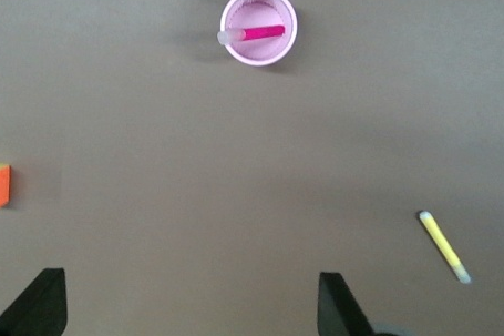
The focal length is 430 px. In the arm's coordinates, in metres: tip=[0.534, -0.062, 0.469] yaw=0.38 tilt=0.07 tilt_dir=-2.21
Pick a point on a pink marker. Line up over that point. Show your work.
Pink marker: pixel (232, 34)
Spot straight below the gripper: (232, 136)
Offset right in the picture: about 0.006 m
Offset up in the picture: about 0.134 m
Picture right, in the arm's axes = (cos(yaw), sin(yaw)) = (cos(0.38), sin(0.38)) = (0.929, 0.371)
Picture up, in the arm's axes = (-sin(yaw), cos(yaw)) = (-0.371, 0.929)
Move = offset right * picture right + offset up * picture up = 0.006 * (0.929, 0.371) + 0.134 * (-0.371, 0.929) = (-0.044, 0.127) m
Goal = tip + move = (0.534, -0.062) + (-0.044, 0.127) = (0.490, 0.065) m
Length of the move = sqrt((-0.044)^2 + 0.127^2) = 0.134 m
Lined up before moving (within 0.02 m)? 0.134 >= 0.02, so no
